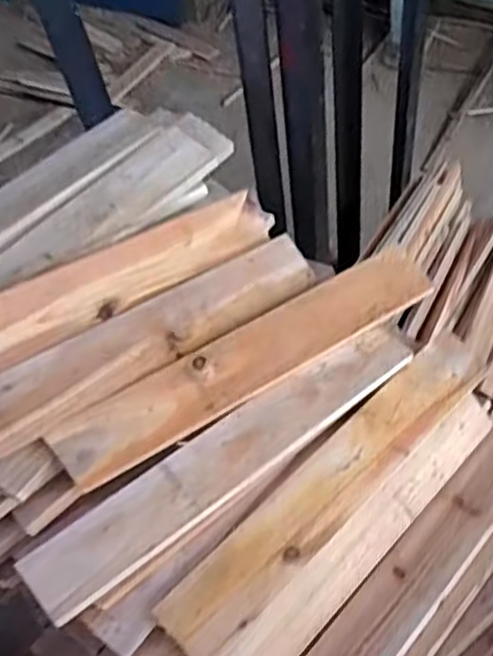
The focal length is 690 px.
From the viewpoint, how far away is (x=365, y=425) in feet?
2.585

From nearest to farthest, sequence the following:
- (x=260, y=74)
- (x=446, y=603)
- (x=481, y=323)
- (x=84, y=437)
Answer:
(x=446, y=603) < (x=84, y=437) < (x=260, y=74) < (x=481, y=323)

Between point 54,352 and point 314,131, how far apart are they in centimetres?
54.4

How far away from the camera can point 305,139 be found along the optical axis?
1.093m

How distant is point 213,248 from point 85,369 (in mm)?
222

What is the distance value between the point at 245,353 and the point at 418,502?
272mm

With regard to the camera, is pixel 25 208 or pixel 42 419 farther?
pixel 25 208

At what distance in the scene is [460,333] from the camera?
4.410 ft

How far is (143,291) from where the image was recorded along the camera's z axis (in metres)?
0.849

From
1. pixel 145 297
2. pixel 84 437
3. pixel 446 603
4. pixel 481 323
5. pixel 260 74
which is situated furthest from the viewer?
pixel 481 323

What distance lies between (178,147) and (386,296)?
318 mm

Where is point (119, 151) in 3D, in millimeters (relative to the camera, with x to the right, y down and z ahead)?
(-151, -213, 885)

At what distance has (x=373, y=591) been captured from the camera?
72.2 cm

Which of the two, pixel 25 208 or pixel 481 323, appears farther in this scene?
pixel 481 323

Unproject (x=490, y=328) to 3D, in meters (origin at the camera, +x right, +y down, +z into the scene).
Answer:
(0.494, 0.000, 1.346)

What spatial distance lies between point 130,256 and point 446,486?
0.469m

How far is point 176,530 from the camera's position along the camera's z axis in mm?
714

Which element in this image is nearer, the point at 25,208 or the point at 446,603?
the point at 446,603

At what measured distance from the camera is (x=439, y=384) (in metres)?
0.823

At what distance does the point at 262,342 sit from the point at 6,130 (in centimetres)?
197.1

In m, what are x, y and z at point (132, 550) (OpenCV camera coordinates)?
(-0.115, 0.229, 0.703)

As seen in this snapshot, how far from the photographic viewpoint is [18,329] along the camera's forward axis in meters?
0.784

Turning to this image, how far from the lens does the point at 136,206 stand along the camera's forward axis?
0.852m
